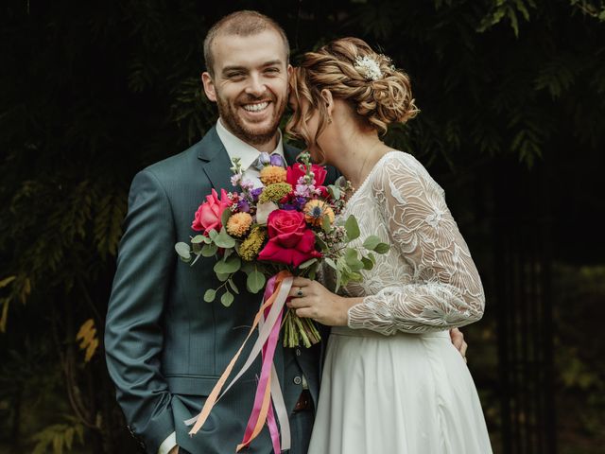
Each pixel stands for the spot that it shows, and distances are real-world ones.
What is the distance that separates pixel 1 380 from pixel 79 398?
0.52 meters

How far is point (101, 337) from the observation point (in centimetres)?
415

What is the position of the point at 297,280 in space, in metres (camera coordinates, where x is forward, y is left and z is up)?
(2.59, 0.02, -0.17)

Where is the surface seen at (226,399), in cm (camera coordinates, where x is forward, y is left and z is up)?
(268, 25, -57)

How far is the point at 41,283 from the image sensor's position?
4.01 meters

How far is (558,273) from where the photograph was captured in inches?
356

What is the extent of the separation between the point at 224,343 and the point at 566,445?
5.55 m

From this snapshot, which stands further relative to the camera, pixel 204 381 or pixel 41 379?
pixel 41 379

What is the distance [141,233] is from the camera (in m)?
2.63

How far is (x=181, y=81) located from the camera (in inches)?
134

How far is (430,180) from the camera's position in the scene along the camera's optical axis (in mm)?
2719

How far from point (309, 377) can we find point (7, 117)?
6.53ft

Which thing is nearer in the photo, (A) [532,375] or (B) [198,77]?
(B) [198,77]

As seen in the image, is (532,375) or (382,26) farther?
(532,375)

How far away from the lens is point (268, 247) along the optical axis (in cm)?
234

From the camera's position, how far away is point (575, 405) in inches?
321

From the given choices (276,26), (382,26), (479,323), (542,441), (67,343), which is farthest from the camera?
(479,323)

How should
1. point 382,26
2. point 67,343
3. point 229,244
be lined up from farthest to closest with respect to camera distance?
point 67,343
point 382,26
point 229,244

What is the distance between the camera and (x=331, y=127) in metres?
2.90

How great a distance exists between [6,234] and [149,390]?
5.31 ft

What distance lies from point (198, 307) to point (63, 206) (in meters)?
1.35

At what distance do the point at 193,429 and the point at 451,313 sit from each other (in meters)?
0.91

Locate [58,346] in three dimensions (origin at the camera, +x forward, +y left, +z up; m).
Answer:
(4.28, 1.29, -0.63)
